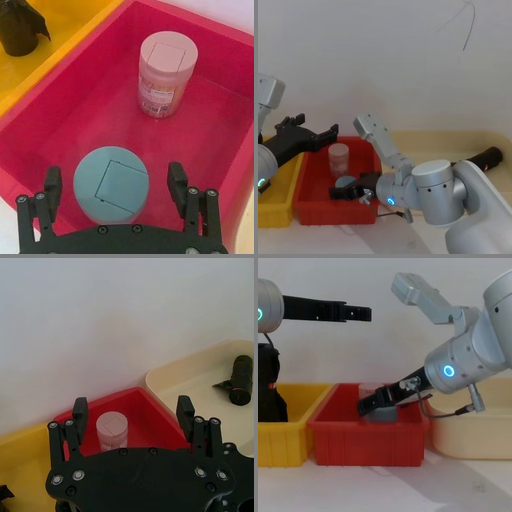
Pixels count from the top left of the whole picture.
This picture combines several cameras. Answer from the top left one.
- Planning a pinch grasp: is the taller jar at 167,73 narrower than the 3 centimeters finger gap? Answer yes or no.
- No
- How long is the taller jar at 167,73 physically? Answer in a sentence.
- Along its longest axis, the taller jar at 167,73 measures 8.7 centimeters.
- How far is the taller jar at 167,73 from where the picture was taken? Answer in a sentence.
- The distance from the camera to the taller jar at 167,73 comes out to 21.1 centimeters.
